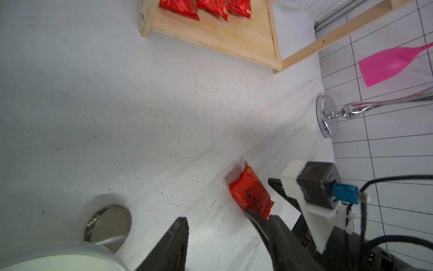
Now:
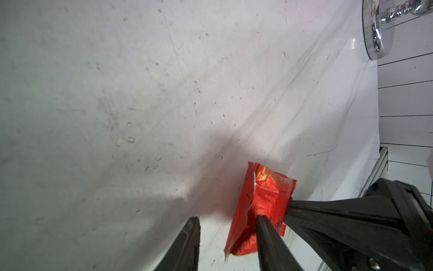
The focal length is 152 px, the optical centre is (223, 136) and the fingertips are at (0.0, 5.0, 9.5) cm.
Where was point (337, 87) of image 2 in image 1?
[300, 147]
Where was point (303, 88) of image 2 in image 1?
[279, 142]
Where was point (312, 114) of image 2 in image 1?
[284, 157]
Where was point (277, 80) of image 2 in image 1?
[264, 136]
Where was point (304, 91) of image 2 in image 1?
[280, 144]
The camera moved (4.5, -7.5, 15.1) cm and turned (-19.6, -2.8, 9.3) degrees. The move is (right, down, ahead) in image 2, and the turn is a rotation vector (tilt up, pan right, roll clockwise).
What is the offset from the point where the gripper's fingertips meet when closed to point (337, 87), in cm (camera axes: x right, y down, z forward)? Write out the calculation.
Same point in image 1: (300, 147)
Lens distortion: small
Without the rotation = (300, 147) rotated by (19.6, 2.8, -9.3) degrees = (310, 79)
Disparity in x = 310 - 337 = -27 px
Pixels from centre = 310 - 223 = 87 px
Depth = (focal length · move right - pixels from centre · move ahead) / disparity = (152 · 4.5 - 87 · 15.1) / (-27) = (684 - 1313.7) / (-27) = -629.7 / (-27) = 23.3 cm
Right of the camera ≈ 17.5 cm
Down from the camera ≈ -6.9 cm
Offset = (right, down, depth) - fingertips = (17.5, -6.9, 23.3) - (0.0, 5.0, 9.5) = (17.5, -11.9, 13.8) cm
Is that point where the fingertips would close? no
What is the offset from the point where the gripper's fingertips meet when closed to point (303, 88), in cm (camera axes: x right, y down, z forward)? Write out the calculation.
Same point in image 1: (279, 142)
Lens distortion: small
Without the rotation = (279, 142) rotated by (19.6, 2.8, -9.3) degrees = (287, 78)
Disparity in x = 287 - 303 = -16 px
Pixels from centre = 287 - 223 = 64 px
Depth = (focal length · move right - pixels from centre · move ahead) / disparity = (152 · 4.5 - 64 · 15.1) / (-16) = (684 - 966.4) / (-16) = -282.4 / (-16) = 17.6 cm
Right of the camera ≈ 9.2 cm
Down from the camera ≈ -5.2 cm
Offset = (right, down, depth) - fingertips = (9.2, -5.2, 17.6) - (0.0, 5.0, 9.5) = (9.2, -10.2, 8.1) cm
Is that point where the fingertips would close? no
